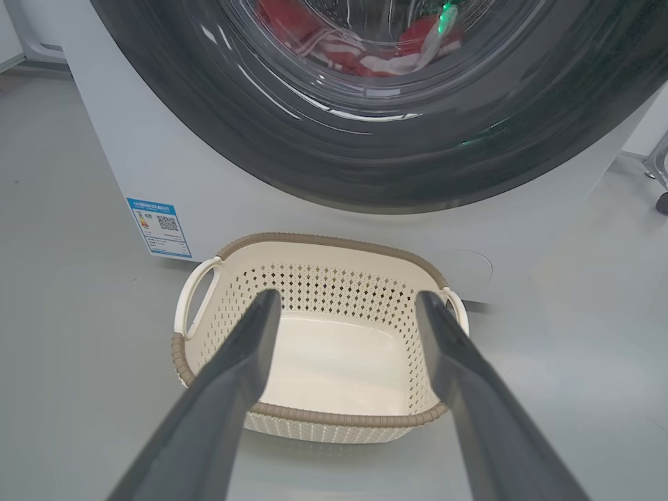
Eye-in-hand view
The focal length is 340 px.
distance from camera to the basket located at (326,240) in cm? Reply in plain English.
Answer: The depth at the basket located at (326,240) is 44.2 cm.
In this picture, how far from the camera is the surface at (142,391) in cm? Reply in plain English.
Answer: The surface at (142,391) sits 42.5 cm from the camera.
How much distance separates the camera from the blue label located at (159,226) in cm? Reply in plain English.
Answer: From the viewpoint of this photo, the blue label located at (159,226) is 49.3 cm away.
Find the distance between the wheeled metal stand leg located at (667,202) and the black-rimmed washing machine door located at (396,175). Answer in cm. Reply in plain English.
Answer: The actual distance between the wheeled metal stand leg located at (667,202) and the black-rimmed washing machine door located at (396,175) is close to 93.6 cm.
Along the viewing direction, how far away is the black-rimmed washing machine door located at (396,175) in cm? Reply in plain English.
Answer: From the viewpoint of this photo, the black-rimmed washing machine door located at (396,175) is 33.4 cm away.
From the basket located at (326,240), how far is the white washing machine located at (138,159) in cm? Reply in plain English.
Answer: distance from the basket located at (326,240) to the white washing machine located at (138,159) is roughly 24.2 cm
